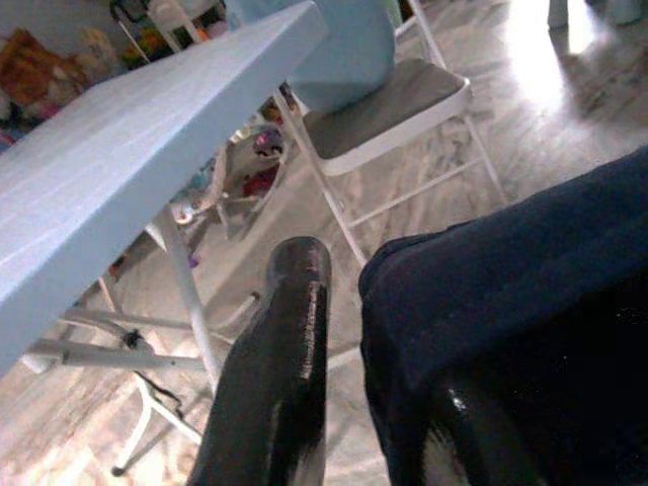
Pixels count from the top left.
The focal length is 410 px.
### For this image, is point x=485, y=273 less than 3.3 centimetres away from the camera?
No

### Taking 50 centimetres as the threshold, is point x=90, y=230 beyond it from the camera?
No

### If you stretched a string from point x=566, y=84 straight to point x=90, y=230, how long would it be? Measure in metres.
1.509 metres

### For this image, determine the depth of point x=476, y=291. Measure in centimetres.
6.9 centimetres

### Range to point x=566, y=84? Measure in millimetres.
1354 millimetres

